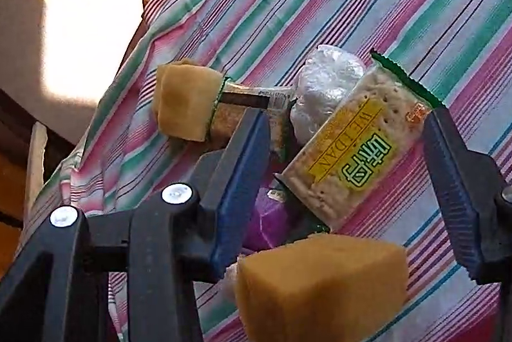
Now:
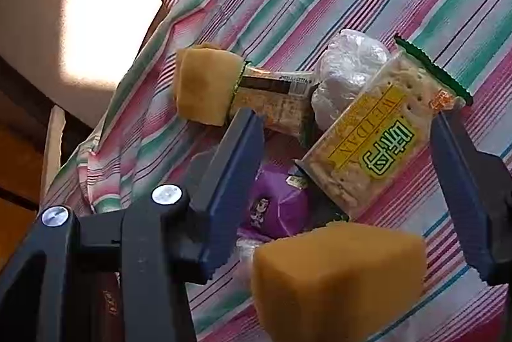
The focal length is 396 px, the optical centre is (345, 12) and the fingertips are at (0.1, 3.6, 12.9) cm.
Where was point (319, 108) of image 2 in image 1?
[298, 122]
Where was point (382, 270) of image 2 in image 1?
[365, 279]
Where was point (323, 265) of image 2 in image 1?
[308, 276]
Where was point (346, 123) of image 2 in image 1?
[324, 137]
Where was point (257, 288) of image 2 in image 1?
[242, 300]
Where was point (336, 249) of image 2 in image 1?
[320, 259]
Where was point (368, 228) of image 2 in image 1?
[350, 238]
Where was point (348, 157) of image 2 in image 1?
[327, 170]
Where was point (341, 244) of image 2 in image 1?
[324, 254]
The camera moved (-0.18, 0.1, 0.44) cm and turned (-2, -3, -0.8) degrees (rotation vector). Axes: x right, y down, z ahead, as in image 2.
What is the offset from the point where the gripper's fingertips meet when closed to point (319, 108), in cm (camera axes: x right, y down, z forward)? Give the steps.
In image 1: (298, 122)
Lens distortion: small
With the camera's turn undone = (298, 122) rotated by (2, 3, 0.8) degrees = (318, 106)
Shift in y = 106 - 108 = -2 px, too small to triangulate
Depth by eye ~ 25.2 cm
Right of the camera = (x - centre x) * depth / focal length = (319 - 345) * 25.2 / 396 = -1.7 cm
Down from the camera = (y - centre y) * depth / focal length = (108 - 12) * 25.2 / 396 = 6.1 cm
Offset = (right, down, depth) - fingertips = (-1.7, 6.1, 25.2) - (0.1, 3.6, 12.9) = (-1.8, 2.5, 12.3) cm
Between the fingers? no
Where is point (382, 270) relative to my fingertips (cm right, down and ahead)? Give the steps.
In image 1: (365, 279)
Lens distortion: too large to triangulate
Depth by eye ~ 13.8 cm
Right of the camera ~ 1.5 cm
Down from the camera ~ 10.6 cm
Offset = (right, down, depth) - fingertips = (1.5, 10.6, 13.8) - (0.1, 3.6, 12.9) = (1.4, 7.0, 0.9) cm
Between the fingers? no
